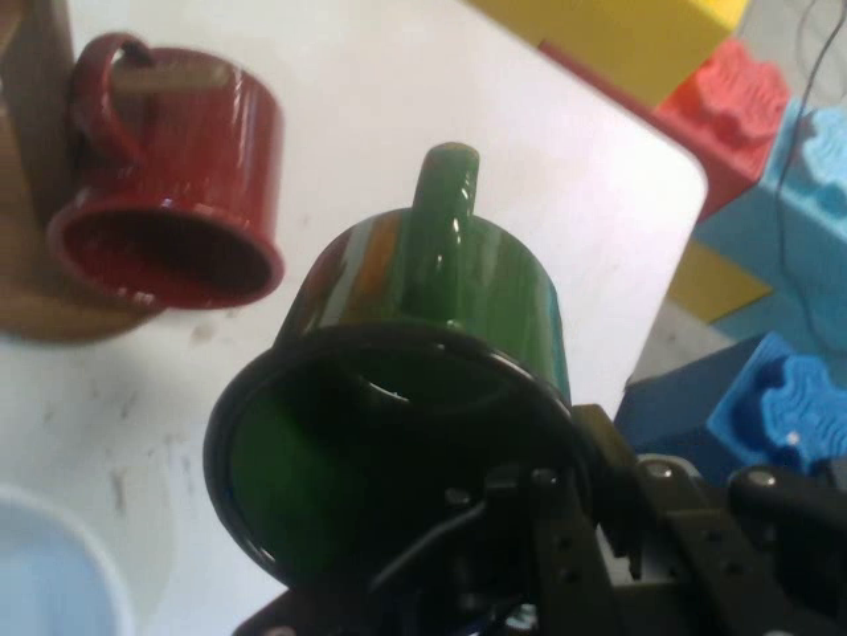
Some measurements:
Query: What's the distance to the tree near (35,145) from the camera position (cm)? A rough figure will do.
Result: Around 33cm.
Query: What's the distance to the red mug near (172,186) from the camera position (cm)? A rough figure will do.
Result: Around 32cm.
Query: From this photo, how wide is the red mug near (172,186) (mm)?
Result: Maybe 79mm.
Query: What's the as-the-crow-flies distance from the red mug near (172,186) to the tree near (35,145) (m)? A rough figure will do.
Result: About 0.06m apart.
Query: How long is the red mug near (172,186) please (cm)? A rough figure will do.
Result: Approximately 12cm.
